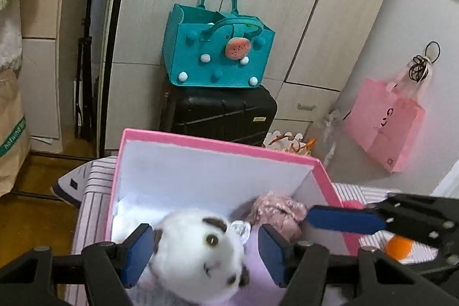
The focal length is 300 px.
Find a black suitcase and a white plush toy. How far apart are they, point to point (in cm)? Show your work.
Black suitcase: pixel (221, 112), depth ~ 86.0 cm
White plush toy: pixel (196, 256), depth ~ 18.7 cm
Gap in the image plane ~ 21.4 cm
Depth gap = 86.0 - 18.7 = 67.3 cm
Straight-line distance = sqrt(gap in the image plane**2 + depth gap**2) = sqrt(21.4**2 + 67.3**2) = 70.6 cm
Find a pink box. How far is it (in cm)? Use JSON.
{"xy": [221, 144], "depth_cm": 27.4}
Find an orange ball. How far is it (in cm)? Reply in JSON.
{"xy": [398, 247], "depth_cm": 34.8}
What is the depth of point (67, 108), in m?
1.142
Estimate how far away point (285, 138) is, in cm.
134.1
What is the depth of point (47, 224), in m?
0.957
